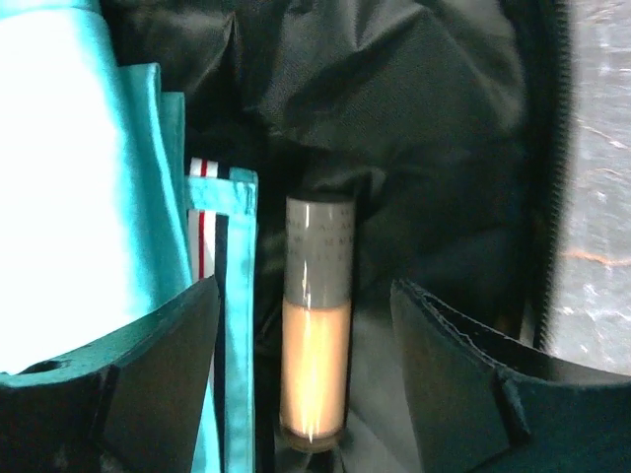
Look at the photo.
1. Looking at this photo, what's the depth of the tube at column 316, row 365? Roughly is fine.
approx. 0.18 meters
2. From this vantage point, how far off is the surface at column 352, row 87? Roughly is fine.
approx. 0.15 meters
3. what is distance between the surface at column 352, row 87 and the tube at column 316, row 365
Roughly is fine.
approx. 0.11 meters
